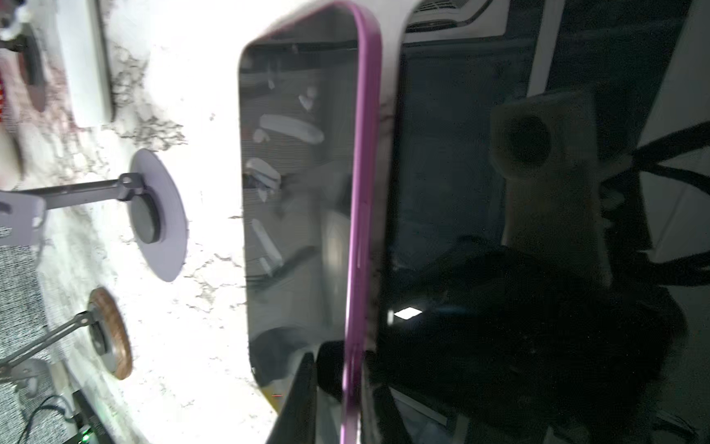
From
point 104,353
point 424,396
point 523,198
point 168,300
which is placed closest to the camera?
point 523,198

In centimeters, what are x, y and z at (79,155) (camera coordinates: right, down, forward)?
(-26.0, -5.9, 23.9)

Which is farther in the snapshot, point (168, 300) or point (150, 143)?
point (168, 300)

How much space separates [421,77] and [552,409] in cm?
8.3

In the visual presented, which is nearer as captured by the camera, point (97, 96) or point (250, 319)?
point (250, 319)

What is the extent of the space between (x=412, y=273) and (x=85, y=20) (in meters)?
0.255

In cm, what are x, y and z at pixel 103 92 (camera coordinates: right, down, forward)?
(-17.4, -8.4, 17.5)

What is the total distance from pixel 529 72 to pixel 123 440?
0.521 metres

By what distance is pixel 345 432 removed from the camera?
85 millimetres

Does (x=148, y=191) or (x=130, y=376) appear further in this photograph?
(x=130, y=376)

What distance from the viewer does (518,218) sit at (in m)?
0.068

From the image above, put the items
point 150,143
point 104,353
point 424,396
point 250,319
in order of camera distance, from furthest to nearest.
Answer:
point 104,353, point 150,143, point 250,319, point 424,396

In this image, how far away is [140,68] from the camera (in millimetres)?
156

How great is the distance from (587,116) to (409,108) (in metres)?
0.037

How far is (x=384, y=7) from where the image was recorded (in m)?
0.081

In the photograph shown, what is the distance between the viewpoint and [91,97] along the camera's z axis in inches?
7.21

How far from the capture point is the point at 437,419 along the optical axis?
8.9 cm

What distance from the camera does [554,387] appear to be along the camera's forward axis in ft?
0.230

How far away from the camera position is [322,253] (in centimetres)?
9.5

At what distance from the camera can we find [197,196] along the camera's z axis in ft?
0.494

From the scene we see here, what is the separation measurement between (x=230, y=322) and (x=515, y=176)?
0.157 metres

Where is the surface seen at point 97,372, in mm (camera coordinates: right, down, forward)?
(-342, 187, 347)

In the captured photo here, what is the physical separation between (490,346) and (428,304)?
0.018 metres
